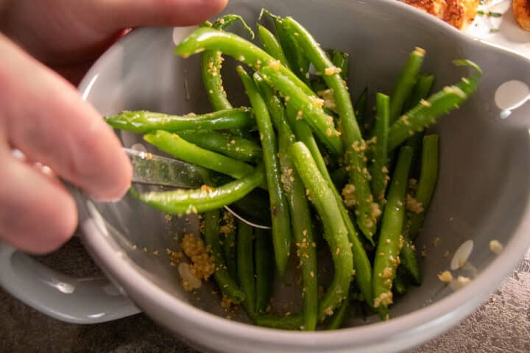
- width (the pile of green beans): 12.7 centimeters
- the pile of green beans distance from viewpoint: 26.7 centimeters
- the pile of green beans near column 306, row 171 to the metal utensil near column 171, row 176 dist: 4.9 centimeters
